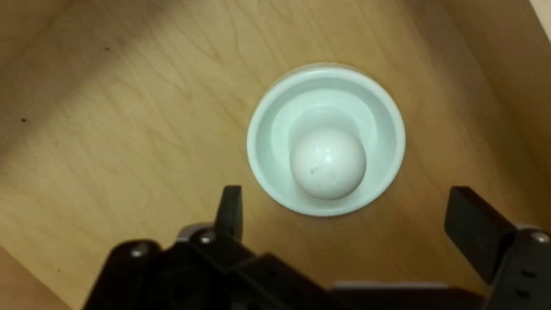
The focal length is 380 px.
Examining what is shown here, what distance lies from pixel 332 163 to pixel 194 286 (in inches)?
5.17

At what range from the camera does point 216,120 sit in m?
0.257

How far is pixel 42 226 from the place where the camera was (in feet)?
0.967

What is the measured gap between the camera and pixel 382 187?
26.1cm

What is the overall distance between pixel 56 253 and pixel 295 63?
0.242 metres

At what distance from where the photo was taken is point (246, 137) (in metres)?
0.261

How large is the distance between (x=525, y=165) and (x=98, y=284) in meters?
0.272

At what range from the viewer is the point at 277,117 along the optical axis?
249 millimetres

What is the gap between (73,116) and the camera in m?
0.259

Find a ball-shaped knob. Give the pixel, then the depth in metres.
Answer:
(328, 166), 0.227 metres

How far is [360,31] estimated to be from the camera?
0.233 metres

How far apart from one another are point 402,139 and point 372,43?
0.064 m

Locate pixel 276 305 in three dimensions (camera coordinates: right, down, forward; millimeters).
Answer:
(0, 32, 82)

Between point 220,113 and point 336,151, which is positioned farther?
point 220,113

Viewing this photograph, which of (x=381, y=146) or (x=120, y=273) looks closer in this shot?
(x=120, y=273)

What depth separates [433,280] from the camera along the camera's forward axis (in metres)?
0.299

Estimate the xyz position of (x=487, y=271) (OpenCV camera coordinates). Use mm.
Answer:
(73, 41, 132)

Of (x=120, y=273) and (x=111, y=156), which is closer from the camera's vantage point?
(x=120, y=273)
